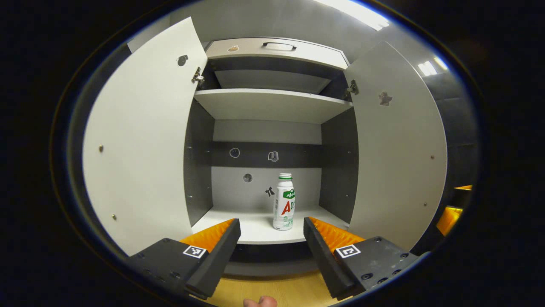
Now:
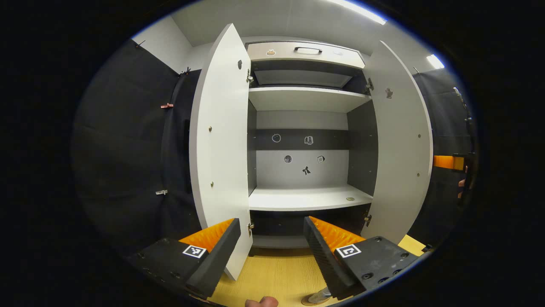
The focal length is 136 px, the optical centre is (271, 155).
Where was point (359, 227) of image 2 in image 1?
hidden
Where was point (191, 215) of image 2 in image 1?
hidden
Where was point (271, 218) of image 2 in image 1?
hidden
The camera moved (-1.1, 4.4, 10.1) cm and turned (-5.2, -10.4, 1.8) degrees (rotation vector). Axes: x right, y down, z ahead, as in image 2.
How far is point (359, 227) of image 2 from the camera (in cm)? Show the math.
In image 1: hidden, so can't triangulate
Estimated depth ~ 42.3 cm
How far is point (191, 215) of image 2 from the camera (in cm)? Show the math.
In image 1: hidden, so can't triangulate
Estimated depth ~ 76.7 cm
